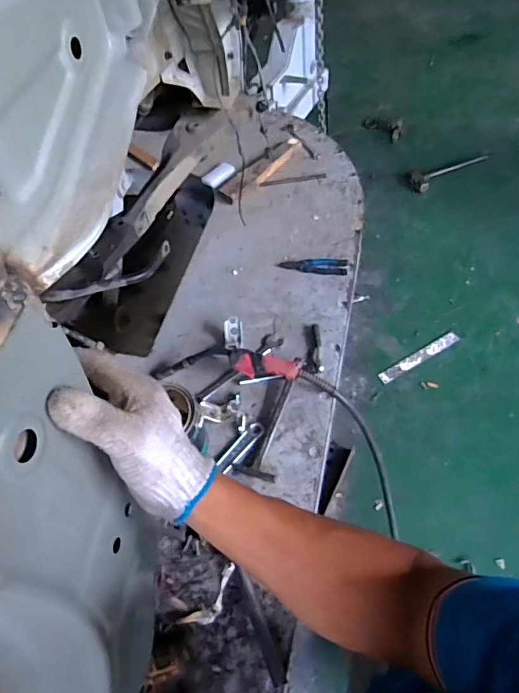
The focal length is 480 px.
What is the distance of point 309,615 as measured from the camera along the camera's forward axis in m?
0.374

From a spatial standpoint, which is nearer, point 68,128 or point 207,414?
point 68,128

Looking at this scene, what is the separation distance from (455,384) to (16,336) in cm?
167.3

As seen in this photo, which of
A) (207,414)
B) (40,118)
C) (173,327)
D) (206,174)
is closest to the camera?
(40,118)

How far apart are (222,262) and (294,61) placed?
4.484 ft

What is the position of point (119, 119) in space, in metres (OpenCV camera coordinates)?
(-0.094, -0.153, 0.328)

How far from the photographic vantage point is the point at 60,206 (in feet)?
0.977

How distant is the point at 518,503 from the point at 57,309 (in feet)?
4.675

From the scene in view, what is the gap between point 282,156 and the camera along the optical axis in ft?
5.718

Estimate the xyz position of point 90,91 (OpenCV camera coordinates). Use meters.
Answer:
(-0.112, -0.169, 0.324)

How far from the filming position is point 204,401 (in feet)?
3.719

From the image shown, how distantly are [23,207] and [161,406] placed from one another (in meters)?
0.164

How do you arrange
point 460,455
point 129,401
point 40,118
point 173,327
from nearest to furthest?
1. point 40,118
2. point 129,401
3. point 173,327
4. point 460,455

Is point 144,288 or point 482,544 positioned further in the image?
point 144,288

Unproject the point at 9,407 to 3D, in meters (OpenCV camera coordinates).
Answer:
(-0.142, 0.035, 0.274)

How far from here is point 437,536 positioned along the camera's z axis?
4.796 feet

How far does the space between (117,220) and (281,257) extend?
515 millimetres

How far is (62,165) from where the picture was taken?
30.1 centimetres

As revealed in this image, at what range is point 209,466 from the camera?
37.3 cm

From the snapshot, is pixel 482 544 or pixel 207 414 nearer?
pixel 207 414

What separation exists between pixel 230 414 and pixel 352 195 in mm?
886

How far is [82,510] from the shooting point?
1.115 ft

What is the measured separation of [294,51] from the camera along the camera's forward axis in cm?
223.3
